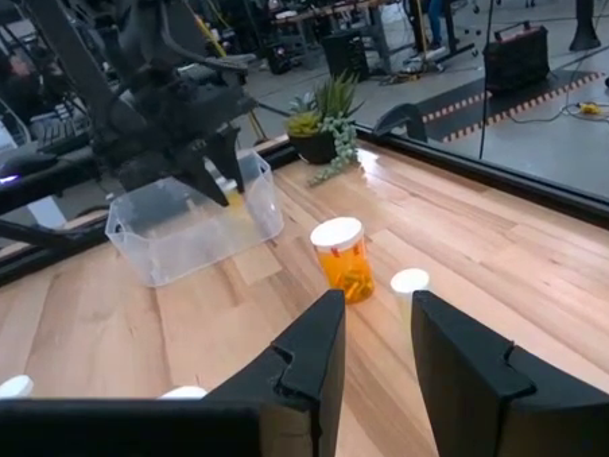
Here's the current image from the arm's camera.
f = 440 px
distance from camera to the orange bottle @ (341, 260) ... 37 cm
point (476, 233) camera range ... 43 cm
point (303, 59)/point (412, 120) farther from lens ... point (303, 59)
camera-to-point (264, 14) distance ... 440 cm
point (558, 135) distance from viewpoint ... 249 cm
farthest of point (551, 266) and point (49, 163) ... point (49, 163)
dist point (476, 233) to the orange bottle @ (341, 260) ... 15 cm
